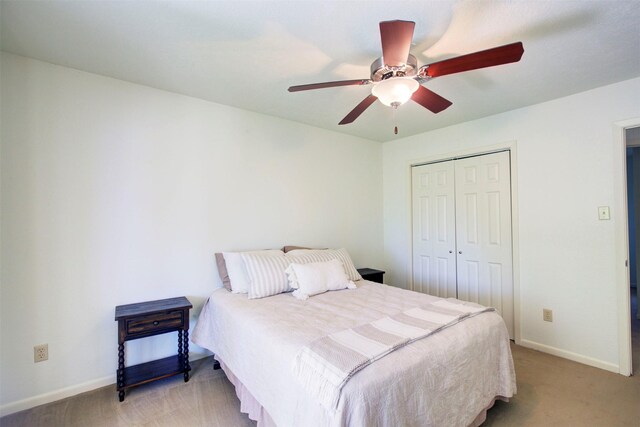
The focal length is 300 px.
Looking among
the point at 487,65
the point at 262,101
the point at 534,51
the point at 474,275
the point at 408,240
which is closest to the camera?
the point at 487,65

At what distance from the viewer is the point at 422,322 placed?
176 centimetres

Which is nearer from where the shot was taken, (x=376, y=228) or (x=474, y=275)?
(x=474, y=275)

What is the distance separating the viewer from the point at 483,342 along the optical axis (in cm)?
177

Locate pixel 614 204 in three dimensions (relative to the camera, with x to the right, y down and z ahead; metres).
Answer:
(2.42, -0.07, 2.45)

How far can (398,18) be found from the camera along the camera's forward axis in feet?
5.33

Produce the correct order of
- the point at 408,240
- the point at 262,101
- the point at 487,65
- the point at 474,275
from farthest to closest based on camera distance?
the point at 408,240 → the point at 474,275 → the point at 262,101 → the point at 487,65

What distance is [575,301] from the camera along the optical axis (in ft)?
8.76

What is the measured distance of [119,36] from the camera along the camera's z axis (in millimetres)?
1789

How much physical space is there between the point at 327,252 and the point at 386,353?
168 centimetres

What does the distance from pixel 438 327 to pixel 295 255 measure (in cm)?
149

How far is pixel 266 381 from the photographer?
159cm

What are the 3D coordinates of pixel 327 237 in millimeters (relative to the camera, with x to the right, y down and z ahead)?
(91, 292, 3631)

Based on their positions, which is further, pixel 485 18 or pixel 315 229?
pixel 315 229

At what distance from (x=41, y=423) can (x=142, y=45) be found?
2453 millimetres

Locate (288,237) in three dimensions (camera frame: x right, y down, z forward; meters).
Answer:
(-0.35, 0.26, 3.29)

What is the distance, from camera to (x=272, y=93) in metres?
2.60

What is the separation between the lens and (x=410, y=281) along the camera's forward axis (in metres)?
3.98

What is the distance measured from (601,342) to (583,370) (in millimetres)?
289

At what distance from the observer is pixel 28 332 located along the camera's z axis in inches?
79.6

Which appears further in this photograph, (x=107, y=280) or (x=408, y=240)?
(x=408, y=240)

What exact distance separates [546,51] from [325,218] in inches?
96.9

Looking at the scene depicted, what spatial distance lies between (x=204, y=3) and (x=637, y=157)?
17.8 ft
